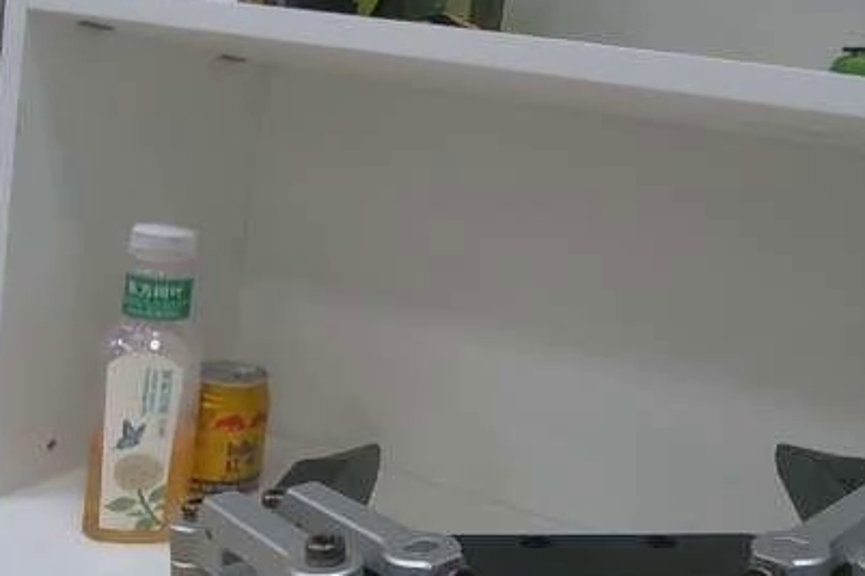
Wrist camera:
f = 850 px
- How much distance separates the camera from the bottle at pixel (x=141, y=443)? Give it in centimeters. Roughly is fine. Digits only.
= 53
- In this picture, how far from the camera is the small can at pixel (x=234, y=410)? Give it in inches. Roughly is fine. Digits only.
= 24
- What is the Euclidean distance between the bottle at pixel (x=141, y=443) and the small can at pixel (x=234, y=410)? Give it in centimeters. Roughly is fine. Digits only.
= 9
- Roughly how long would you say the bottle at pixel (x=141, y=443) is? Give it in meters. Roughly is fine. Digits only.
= 0.20
